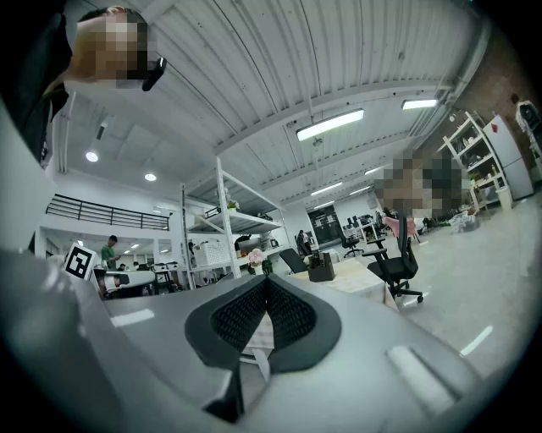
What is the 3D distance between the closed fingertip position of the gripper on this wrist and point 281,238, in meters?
6.003

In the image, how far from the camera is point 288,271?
2.002m

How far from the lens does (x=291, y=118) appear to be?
1.639 metres

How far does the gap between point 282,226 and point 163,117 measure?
272.2 centimetres

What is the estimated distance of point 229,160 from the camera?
2.483 metres

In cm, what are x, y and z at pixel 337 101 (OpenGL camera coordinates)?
(102.5, 163.3, -139.7)

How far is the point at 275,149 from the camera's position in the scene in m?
2.531

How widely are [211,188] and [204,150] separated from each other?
109.1cm

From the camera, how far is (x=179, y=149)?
1.812 meters

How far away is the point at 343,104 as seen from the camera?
5.369 ft

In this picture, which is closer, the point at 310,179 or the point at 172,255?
the point at 310,179

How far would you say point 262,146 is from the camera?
2363 mm

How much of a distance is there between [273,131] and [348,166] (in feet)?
10.595

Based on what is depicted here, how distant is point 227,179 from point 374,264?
204.4 centimetres

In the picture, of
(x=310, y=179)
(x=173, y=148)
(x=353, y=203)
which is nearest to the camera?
(x=173, y=148)

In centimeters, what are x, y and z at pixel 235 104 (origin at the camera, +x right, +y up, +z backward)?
(-45.0, 147.4, -142.8)

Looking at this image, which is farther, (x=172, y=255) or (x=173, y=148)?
(x=172, y=255)

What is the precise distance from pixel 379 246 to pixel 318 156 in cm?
261.5

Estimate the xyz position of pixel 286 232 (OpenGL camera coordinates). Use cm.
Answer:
(41.5, -45.5, -279.1)

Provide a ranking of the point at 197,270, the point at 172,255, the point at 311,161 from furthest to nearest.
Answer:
the point at 172,255
the point at 311,161
the point at 197,270

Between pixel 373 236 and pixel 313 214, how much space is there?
278.3cm

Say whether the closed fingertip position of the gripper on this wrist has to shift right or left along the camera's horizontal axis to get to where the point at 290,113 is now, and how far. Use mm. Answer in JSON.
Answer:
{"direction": "right", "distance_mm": 333}

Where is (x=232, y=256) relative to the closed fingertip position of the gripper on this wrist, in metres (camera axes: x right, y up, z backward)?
(-0.258, -0.285, -0.805)

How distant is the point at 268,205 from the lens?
99.78 inches

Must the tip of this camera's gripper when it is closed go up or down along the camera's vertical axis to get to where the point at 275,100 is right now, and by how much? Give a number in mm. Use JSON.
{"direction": "up", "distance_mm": 1654}

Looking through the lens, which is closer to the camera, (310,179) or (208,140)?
(208,140)

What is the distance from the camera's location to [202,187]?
1333 mm
